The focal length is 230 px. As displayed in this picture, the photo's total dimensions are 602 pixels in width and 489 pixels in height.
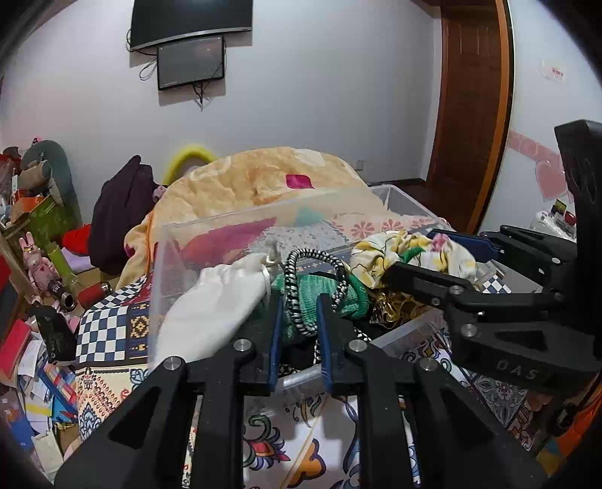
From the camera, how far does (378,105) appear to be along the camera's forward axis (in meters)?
1.549

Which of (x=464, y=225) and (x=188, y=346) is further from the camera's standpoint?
(x=464, y=225)

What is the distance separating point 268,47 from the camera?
3.398ft

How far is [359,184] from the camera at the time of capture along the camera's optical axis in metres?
0.778

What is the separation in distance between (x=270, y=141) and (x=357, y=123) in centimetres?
70.2

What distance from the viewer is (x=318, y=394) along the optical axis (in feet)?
0.476

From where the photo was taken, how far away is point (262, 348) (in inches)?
3.19

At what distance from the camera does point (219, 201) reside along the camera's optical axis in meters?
0.640

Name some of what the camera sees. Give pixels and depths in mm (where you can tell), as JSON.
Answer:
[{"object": "cord", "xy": [291, 283]}, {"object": "white cloth drawstring pouch", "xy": [211, 305], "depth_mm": 109}]

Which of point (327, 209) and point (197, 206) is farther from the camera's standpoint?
point (197, 206)

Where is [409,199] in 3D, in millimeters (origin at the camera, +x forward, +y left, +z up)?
(230, -118, 47)

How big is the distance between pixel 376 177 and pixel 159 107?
181.7 centimetres

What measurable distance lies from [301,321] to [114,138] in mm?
1571

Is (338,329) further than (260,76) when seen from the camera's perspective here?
No

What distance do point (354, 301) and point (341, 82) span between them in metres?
1.696

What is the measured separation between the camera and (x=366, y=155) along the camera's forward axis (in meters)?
1.790

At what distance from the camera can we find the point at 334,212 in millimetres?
249

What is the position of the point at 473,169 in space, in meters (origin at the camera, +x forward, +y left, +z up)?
(1.533, -1.501, 0.641)
